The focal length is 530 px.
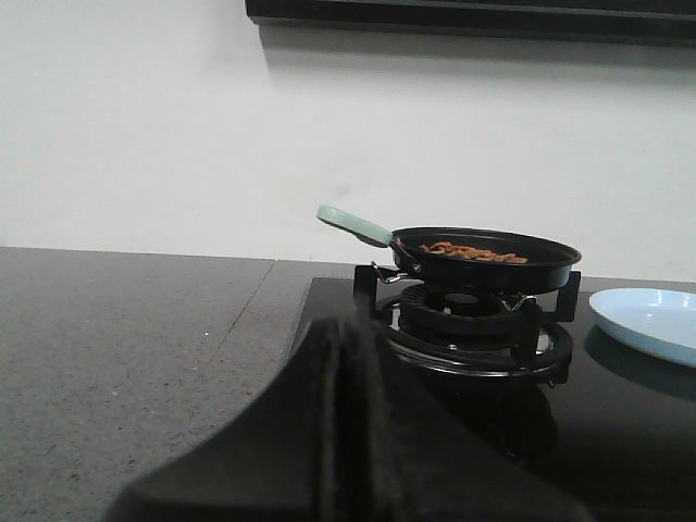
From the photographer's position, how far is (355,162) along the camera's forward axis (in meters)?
0.729

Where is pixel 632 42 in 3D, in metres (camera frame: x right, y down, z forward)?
(0.357, -0.244, 0.677)

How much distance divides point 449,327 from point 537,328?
0.070 meters

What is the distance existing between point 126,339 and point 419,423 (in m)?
0.438

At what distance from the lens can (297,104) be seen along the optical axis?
71.2cm

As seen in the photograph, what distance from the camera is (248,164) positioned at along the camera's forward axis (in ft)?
2.400

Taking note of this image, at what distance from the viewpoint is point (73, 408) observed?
0.348m

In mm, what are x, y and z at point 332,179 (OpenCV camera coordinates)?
(-23, -79, 735)

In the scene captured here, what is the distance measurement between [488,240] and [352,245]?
0.253m

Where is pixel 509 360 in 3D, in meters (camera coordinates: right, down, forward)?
(0.123, 0.094, 0.409)

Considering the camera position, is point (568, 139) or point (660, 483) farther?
point (568, 139)

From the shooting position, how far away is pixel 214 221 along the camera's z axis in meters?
0.750

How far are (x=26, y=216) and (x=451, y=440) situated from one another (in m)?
0.825

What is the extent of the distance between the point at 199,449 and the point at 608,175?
30.08 inches

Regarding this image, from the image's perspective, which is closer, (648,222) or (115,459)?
(115,459)

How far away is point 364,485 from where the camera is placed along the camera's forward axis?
2.95 inches

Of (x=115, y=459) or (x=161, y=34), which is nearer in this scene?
(x=115, y=459)

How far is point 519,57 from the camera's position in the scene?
69.4 centimetres

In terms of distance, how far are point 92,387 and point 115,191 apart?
0.428 metres

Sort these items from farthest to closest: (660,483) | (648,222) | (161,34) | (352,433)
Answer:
(648,222), (161,34), (660,483), (352,433)

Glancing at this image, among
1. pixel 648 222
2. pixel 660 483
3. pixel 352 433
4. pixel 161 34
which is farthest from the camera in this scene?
pixel 648 222

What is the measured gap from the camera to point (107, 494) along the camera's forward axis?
0.882ft

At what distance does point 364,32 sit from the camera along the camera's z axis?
0.688 m
